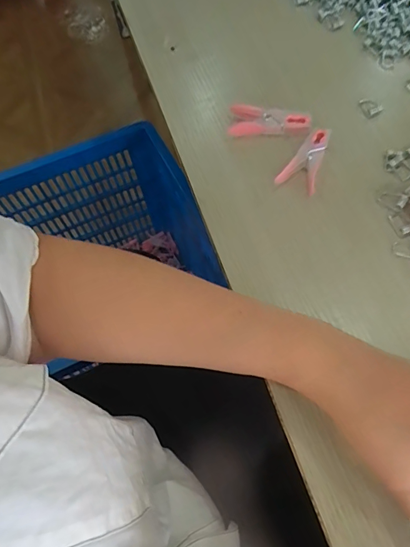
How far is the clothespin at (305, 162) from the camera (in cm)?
36.3
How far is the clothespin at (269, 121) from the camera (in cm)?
38.4
